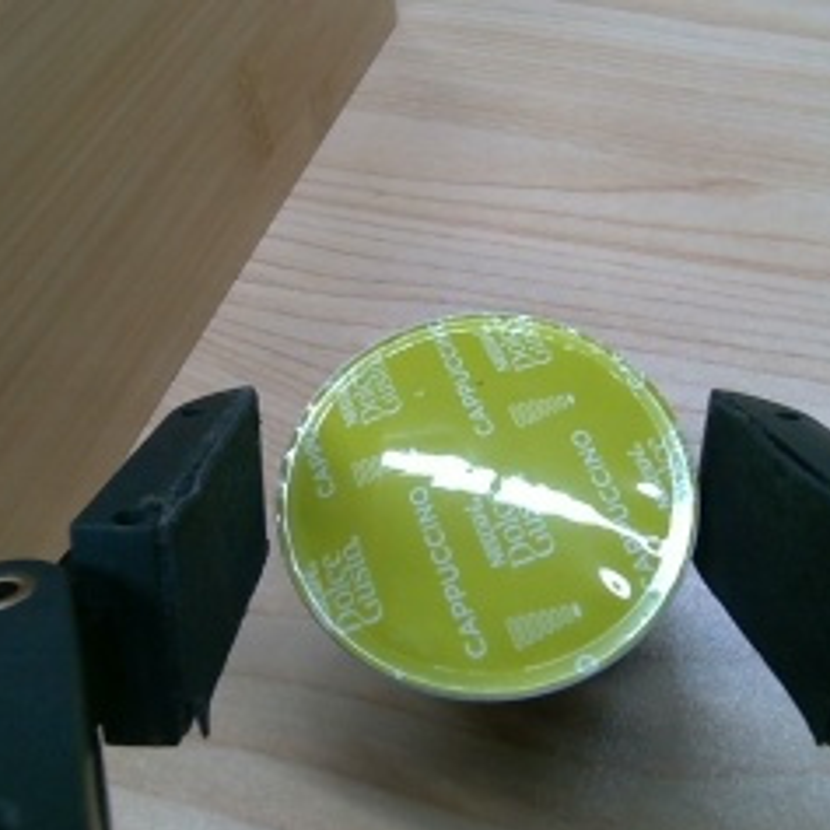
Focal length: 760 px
How wide is the yellow-green foil-topped capsule at column 485, row 506, so I know how far to open the claw? Answer in cm. Digits only.
Answer:
4.8
